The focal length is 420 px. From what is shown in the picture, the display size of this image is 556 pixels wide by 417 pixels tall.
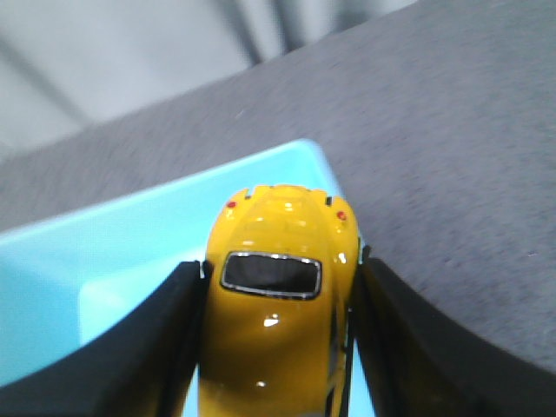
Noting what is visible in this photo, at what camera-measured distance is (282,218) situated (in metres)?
0.116

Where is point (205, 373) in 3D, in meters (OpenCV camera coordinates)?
(-0.018, 0.045, 0.106)

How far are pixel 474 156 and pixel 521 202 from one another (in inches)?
2.17

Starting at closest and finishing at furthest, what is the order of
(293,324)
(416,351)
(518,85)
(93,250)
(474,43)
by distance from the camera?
1. (416,351)
2. (293,324)
3. (93,250)
4. (518,85)
5. (474,43)

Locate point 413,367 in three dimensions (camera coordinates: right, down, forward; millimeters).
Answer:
(24, 32, 78)

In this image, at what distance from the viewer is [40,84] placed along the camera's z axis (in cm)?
40.3

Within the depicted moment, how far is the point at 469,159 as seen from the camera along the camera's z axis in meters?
0.384

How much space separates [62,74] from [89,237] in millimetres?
191

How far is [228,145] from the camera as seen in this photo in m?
0.430

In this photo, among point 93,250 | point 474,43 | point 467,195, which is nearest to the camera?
point 93,250

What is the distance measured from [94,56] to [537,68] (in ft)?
1.394

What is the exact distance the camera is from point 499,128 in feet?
1.292

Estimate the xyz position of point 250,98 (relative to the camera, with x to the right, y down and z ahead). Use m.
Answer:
(-0.030, -0.097, 0.456)

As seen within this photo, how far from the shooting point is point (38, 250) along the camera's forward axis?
0.303m

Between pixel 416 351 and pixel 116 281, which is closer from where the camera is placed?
pixel 416 351

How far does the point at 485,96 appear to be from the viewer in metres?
0.412

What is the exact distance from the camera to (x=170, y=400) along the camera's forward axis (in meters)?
0.089

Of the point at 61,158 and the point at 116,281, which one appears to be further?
the point at 61,158

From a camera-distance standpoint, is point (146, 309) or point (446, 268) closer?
point (146, 309)

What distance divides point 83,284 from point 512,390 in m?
0.364

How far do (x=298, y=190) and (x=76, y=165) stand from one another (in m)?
0.389

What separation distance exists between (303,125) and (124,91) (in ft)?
0.628

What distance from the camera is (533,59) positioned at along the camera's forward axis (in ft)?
1.390
